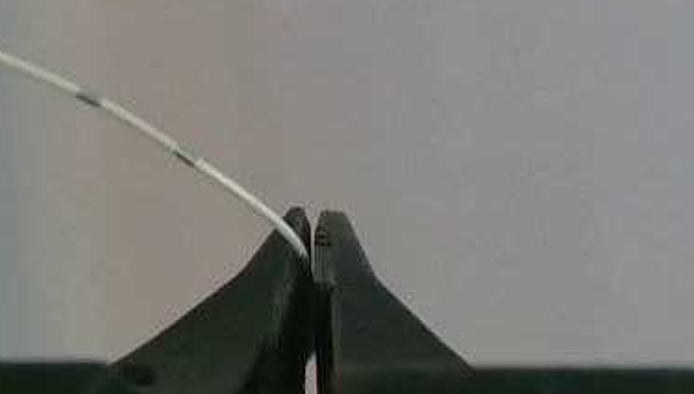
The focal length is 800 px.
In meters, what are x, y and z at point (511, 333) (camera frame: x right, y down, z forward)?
(0.067, 0.054, 0.327)

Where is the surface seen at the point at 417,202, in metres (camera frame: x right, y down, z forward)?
(0.030, 0.002, 0.341)

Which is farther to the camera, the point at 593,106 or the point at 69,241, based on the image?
the point at 69,241

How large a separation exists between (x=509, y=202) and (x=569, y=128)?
0.126 ft

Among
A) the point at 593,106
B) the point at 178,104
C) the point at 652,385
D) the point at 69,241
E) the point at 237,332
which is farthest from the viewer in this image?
the point at 69,241

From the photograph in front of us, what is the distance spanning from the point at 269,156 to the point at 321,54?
0.06m

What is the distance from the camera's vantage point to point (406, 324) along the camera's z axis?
3.61 inches

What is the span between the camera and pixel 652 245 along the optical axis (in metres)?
0.29

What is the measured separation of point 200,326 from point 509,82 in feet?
0.79

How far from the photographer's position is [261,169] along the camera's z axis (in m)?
0.38

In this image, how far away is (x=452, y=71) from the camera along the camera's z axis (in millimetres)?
323

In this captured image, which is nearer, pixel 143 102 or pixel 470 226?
pixel 470 226

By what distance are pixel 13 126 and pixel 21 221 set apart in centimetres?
5.8

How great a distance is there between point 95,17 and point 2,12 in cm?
8.4

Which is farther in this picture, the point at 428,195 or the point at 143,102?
the point at 143,102

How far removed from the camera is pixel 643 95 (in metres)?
0.28

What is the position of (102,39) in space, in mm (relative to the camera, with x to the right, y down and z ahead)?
(-133, -86, 429)

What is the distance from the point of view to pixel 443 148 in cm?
33.1

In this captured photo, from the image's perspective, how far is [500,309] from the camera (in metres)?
0.33

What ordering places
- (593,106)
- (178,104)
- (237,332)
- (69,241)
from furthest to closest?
(69,241) → (178,104) → (593,106) → (237,332)

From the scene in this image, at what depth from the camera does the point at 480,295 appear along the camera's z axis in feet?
1.09

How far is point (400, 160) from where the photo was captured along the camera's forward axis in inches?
13.47

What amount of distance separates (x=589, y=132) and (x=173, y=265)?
0.754 feet
